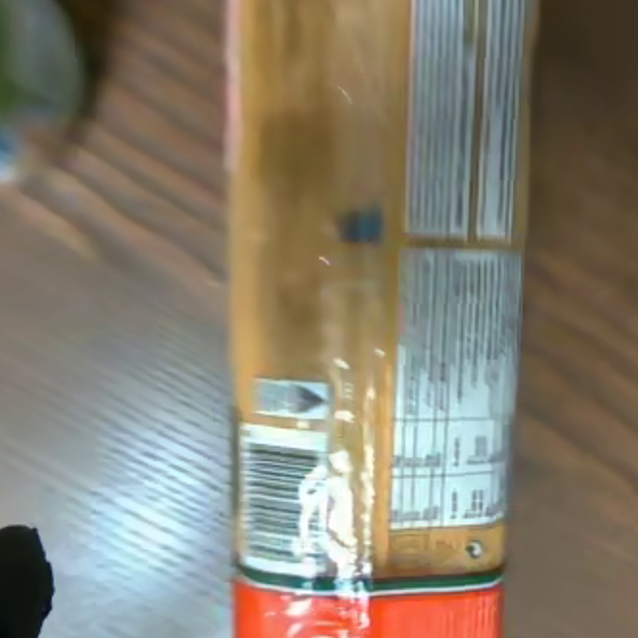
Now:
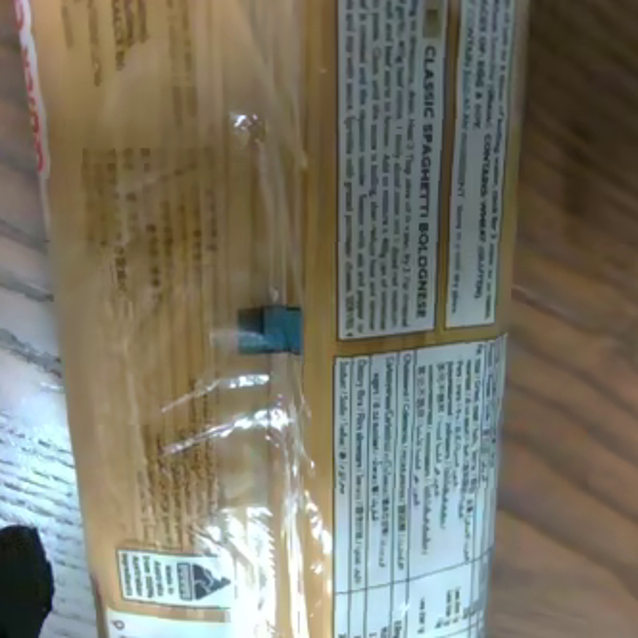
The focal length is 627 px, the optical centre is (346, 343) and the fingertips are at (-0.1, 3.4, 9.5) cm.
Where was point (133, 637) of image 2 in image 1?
[256, 442]
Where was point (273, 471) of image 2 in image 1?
[357, 324]
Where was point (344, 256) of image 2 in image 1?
[409, 181]
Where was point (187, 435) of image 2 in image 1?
[303, 295]
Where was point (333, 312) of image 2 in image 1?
[401, 216]
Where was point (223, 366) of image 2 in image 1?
[328, 248]
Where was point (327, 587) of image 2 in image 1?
[388, 413]
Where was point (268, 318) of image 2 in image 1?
[359, 217]
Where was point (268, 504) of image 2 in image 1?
[352, 348]
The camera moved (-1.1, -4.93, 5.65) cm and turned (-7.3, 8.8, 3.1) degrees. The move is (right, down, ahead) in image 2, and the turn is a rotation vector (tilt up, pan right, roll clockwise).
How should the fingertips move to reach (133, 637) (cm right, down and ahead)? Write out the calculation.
Match in image 1: (256, 442)
Lens distortion: small
Without the rotation = (256, 442) rotated by (7.3, -8.8, -3.1) degrees = (160, 371)
Shift in y = 371 - 637 = -266 px
Pixels from centre = 371 - 343 = 28 px
Depth = (focal length * move down - pixels from centre * move ahead) / shift = (627 * (-4.93) - 28 * 5.65) / (-266) = (-3091.11 - 158.2) / (-266) = -3249.31 / (-266) = 12.2 cm
Right of the camera = (x - centre x) * depth / focal length = (133 - 346) * 12.2 / 627 = -4.1 cm
Down from the camera = (y - centre y) * depth / focal length = (637 - 343) * 12.2 / 627 = 5.7 cm
Offset = (right, down, depth) - fingertips = (-4.1, 5.7, 12.2) - (-0.1, 3.4, 9.5) = (-4.0, 2.3, 2.7) cm
Between the fingers? no
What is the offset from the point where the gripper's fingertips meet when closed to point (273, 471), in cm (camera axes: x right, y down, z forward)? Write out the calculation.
Match in image 1: (357, 324)
Lens distortion: small
Without the rotation = (357, 324) rotated by (7.3, -8.8, -3.1) degrees = (256, 245)
Shift in y = 245 - 471 = -226 px
Pixels from centre = 245 - 343 = -98 px
Depth = (focal length * move down - pixels from centre * move ahead) / shift = (627 * (-4.93) - (-98) * 5.65) / (-226) = (-3091.11 - (-553.7)) / (-226) = -2537.41 / (-226) = 11.2 cm
Right of the camera = (x - centre x) * depth / focal length = (273 - 346) * 11.2 / 627 = -1.3 cm
Down from the camera = (y - centre y) * depth / focal length = (471 - 343) * 11.2 / 627 = 2.3 cm
Offset = (right, down, depth) - fingertips = (-1.3, 2.3, 11.2) - (-0.1, 3.4, 9.5) = (-1.2, -1.1, 1.7) cm
Between the fingers? no
